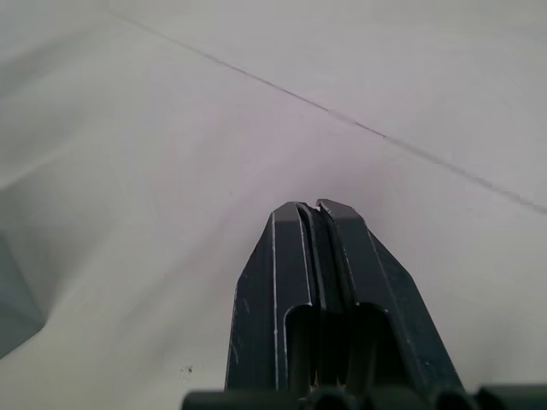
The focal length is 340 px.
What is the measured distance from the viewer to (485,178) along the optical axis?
0.180m

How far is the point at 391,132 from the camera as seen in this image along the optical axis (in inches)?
8.16

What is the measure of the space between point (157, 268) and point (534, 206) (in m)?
0.188

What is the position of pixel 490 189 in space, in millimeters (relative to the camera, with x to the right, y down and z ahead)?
(114, -7, 175)

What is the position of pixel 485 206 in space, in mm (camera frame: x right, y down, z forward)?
(107, 2, 167)

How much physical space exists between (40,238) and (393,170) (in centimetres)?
19.4

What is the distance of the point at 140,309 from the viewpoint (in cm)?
14.1

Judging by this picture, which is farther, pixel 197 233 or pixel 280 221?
pixel 197 233

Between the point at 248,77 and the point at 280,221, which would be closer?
the point at 280,221

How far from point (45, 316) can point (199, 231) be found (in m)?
0.076

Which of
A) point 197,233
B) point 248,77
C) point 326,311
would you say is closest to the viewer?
point 326,311

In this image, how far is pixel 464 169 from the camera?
0.185 meters

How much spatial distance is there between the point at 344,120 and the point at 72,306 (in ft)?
0.598

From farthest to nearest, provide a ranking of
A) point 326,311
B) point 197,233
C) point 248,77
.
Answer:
point 248,77
point 197,233
point 326,311

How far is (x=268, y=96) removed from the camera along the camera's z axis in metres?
0.240

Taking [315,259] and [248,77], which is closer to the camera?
[315,259]

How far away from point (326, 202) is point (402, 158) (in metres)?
0.124

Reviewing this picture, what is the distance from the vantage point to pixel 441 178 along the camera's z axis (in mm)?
181

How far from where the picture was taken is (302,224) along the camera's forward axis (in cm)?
7.5

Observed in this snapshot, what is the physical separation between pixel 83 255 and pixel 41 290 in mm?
23

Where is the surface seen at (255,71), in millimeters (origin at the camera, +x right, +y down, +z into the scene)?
(-15, -103, 262)

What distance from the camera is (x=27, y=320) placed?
0.139m

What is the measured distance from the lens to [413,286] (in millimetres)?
63
